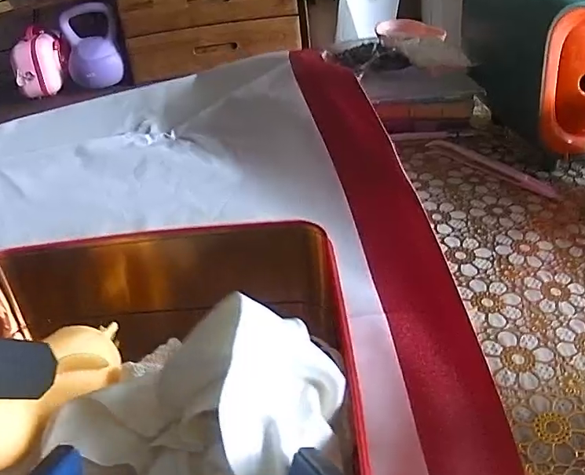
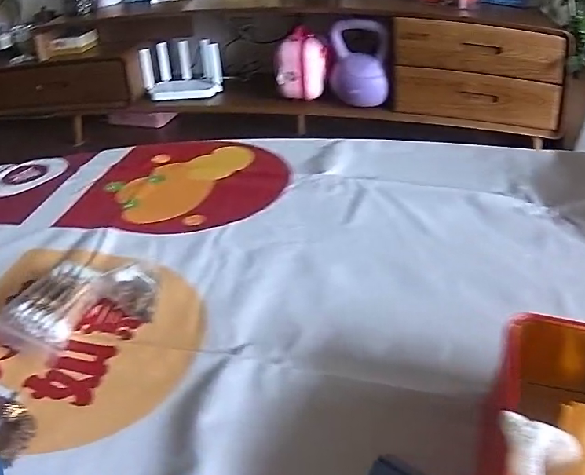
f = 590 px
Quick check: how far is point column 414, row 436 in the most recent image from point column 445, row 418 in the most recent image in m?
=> approx. 0.024 m
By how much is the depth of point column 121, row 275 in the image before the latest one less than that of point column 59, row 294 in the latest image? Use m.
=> 0.110 m
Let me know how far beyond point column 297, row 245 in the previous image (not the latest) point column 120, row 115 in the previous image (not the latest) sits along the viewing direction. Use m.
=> approx. 0.290 m
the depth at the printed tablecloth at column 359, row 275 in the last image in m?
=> approx. 0.450 m
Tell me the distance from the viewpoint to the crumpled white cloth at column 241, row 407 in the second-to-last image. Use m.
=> approx. 0.156 m
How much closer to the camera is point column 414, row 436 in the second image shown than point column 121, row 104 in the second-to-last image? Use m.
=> 0.282 m
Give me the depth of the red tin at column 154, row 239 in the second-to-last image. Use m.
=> approx. 0.280 m
